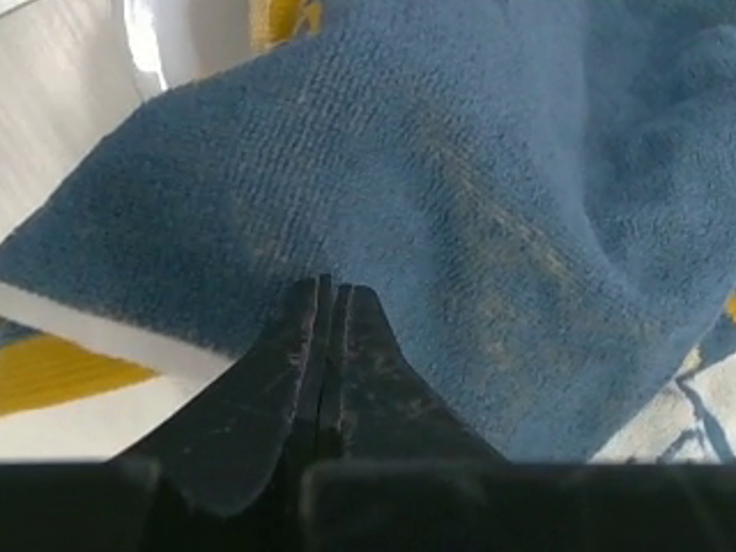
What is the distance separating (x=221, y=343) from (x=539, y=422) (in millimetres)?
76

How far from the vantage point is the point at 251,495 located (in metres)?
0.067

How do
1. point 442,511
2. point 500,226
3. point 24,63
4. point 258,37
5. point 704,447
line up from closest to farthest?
point 442,511 < point 500,226 < point 258,37 < point 24,63 < point 704,447

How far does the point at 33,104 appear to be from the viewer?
0.259 metres

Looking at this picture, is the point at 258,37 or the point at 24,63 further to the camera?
the point at 24,63

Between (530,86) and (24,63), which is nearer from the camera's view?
(530,86)

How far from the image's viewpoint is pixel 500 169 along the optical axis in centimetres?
16.5

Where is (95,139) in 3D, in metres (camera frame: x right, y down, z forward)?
(-0.081, -0.041, 0.266)

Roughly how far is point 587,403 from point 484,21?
0.082 meters

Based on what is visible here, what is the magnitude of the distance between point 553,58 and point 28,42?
0.500 feet

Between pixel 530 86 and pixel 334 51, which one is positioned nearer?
pixel 334 51

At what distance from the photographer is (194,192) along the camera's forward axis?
0.462ft

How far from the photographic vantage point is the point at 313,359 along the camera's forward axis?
110 mm

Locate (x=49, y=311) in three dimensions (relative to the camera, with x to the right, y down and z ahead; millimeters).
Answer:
(-50, 5, 142)

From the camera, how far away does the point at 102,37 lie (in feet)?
0.859

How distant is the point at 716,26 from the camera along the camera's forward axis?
0.237 m

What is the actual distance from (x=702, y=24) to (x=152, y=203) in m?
0.172

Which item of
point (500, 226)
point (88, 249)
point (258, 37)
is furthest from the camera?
point (258, 37)

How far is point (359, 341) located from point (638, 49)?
0.158 m

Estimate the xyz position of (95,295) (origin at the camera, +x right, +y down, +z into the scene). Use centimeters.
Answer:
(-4.3, 0.3, 14.2)

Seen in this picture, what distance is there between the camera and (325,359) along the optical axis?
0.360 ft

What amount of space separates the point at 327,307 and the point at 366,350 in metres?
0.024

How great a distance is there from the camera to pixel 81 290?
0.142m
